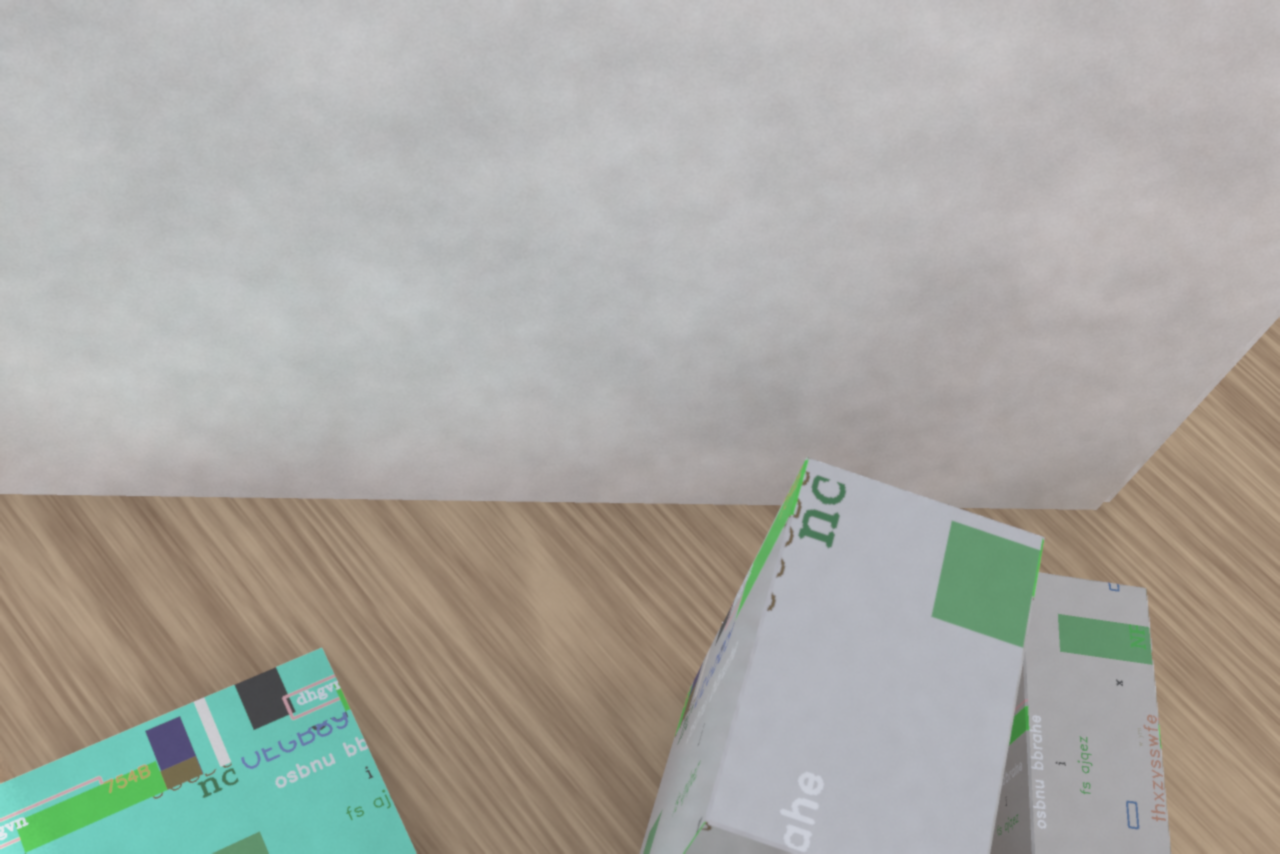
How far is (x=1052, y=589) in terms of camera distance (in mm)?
519

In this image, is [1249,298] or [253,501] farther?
[253,501]

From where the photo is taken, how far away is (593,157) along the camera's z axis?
0.385m

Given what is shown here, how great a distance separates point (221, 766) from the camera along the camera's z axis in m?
0.472

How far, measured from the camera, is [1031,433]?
53.0 centimetres

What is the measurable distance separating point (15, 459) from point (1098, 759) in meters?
0.375

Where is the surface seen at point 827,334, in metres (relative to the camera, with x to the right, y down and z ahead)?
(0.059, -0.029, 0.465)

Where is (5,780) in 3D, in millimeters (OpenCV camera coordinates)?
(-203, 113, 477)

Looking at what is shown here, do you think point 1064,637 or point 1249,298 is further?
point 1064,637

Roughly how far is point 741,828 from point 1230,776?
0.289 m

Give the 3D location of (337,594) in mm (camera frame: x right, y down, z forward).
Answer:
(-106, 59, 524)

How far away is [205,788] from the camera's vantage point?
468 millimetres

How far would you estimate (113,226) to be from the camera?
399mm

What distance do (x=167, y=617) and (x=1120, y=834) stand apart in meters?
0.324

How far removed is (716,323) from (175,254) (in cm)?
15.9

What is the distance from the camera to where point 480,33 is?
345 millimetres

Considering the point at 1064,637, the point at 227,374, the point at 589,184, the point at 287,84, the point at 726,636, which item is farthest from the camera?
the point at 1064,637

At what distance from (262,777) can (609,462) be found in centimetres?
15.8

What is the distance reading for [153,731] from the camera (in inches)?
18.69

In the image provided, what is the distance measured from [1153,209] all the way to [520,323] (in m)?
0.185

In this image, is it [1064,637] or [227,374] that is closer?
[227,374]

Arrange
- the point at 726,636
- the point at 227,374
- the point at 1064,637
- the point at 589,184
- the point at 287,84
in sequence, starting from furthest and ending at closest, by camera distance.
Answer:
the point at 1064,637, the point at 227,374, the point at 726,636, the point at 589,184, the point at 287,84

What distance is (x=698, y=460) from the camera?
1.749ft
